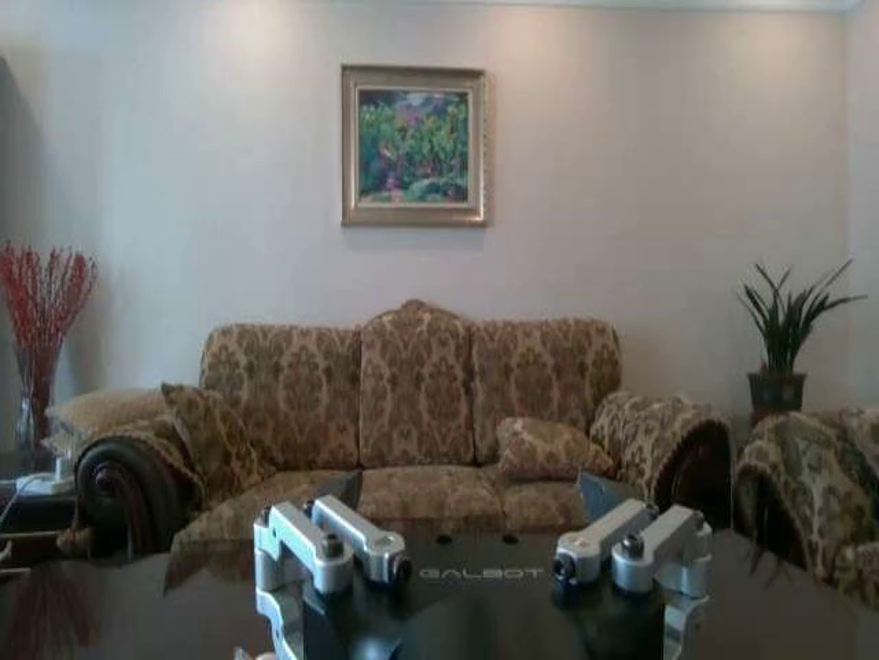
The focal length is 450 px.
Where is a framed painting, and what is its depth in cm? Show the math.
Location: (414, 123)
Endpoints: (342, 146), (484, 146)
Apparent size = 484 − 342 = 142 px
Actual size ≈ 77.7 cm
Distance = focal length × actual size ÷ apparent size = 450 × 77.7 ÷ 142 = 246.2 cm
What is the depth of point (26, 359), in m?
2.104
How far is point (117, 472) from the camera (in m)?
1.465
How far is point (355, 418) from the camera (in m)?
2.092
